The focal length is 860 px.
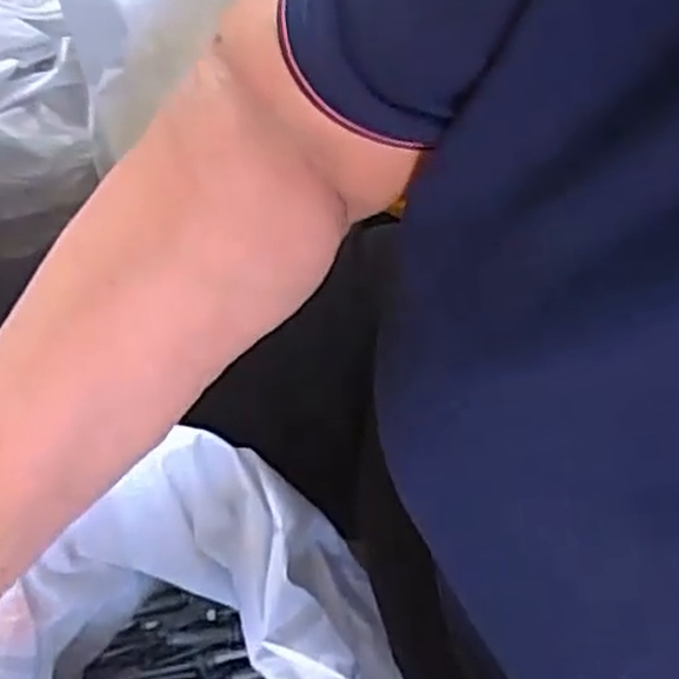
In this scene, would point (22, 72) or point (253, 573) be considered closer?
point (253, 573)

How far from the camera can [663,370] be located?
0.237 metres

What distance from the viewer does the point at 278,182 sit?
0.310 metres

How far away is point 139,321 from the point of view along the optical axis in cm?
30.2

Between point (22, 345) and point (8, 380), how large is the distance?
1.3cm

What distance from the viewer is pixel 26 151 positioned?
689 mm

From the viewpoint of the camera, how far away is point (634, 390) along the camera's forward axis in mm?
246

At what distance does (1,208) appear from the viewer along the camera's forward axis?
2.323 feet

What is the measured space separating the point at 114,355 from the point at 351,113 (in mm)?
119

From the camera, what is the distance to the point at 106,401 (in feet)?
1.008

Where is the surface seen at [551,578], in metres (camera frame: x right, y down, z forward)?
(0.067, 0.074, 0.286)

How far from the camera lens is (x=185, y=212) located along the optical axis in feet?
0.979

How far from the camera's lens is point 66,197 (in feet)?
2.372

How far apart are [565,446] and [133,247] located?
0.157m

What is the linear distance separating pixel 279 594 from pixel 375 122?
282 millimetres

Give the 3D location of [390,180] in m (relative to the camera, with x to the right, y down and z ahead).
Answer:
(0.019, -0.062, 0.330)

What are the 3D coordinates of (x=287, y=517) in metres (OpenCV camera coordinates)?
(-0.029, 0.094, 0.482)

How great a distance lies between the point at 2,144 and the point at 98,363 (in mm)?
455

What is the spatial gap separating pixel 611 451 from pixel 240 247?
140mm

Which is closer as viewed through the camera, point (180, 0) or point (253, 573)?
point (253, 573)
